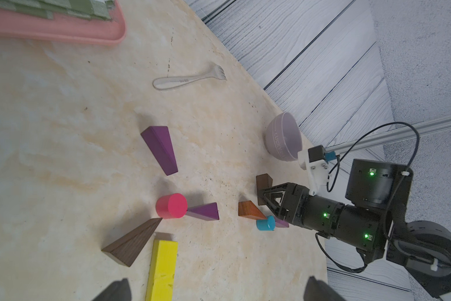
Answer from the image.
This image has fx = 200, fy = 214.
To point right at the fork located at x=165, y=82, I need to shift 72 millimeters to the left and 71 millimeters up.
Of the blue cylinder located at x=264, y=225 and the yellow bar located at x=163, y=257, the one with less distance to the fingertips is the yellow bar.
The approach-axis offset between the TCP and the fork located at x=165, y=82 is 271 millimeters.
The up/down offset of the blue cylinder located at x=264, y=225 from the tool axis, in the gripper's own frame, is 177 millimeters down.
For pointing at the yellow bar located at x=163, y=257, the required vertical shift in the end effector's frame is down.
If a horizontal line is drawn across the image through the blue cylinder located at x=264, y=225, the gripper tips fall below it.
